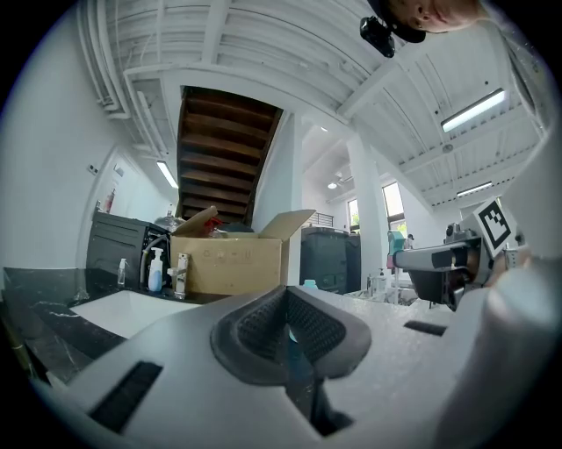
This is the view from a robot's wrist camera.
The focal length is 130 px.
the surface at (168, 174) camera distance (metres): 2.2
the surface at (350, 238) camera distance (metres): 1.5
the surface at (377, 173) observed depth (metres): 1.3
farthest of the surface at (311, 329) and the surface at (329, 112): surface at (329, 112)
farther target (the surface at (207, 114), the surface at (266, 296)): surface at (207, 114)
